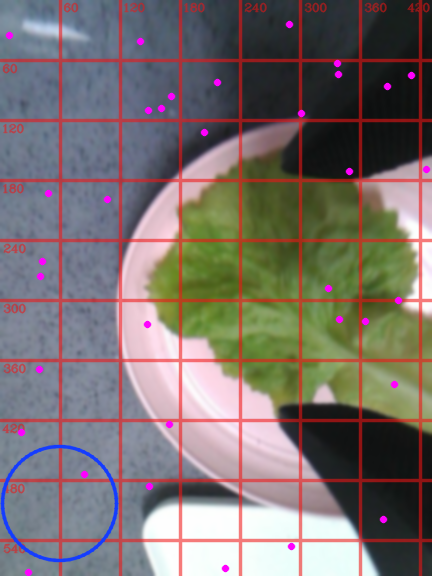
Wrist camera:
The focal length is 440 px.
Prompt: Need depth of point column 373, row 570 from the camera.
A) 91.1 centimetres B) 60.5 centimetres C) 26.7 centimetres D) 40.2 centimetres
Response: C

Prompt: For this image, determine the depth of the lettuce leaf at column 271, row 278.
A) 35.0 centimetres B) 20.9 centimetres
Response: B

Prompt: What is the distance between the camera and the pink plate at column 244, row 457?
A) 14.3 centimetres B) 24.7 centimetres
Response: B

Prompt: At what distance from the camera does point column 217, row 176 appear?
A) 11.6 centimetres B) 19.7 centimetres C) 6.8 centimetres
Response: B

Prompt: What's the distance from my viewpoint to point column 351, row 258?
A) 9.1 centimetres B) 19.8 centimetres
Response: B

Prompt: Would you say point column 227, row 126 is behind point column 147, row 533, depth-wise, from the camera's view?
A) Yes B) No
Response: B

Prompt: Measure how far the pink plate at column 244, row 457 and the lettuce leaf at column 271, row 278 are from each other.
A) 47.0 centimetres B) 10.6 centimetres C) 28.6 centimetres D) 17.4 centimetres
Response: B

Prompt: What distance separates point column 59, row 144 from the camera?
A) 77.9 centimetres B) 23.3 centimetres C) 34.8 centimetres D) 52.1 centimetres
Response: B

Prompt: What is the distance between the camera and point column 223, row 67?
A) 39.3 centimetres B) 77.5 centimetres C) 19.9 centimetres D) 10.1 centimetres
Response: C

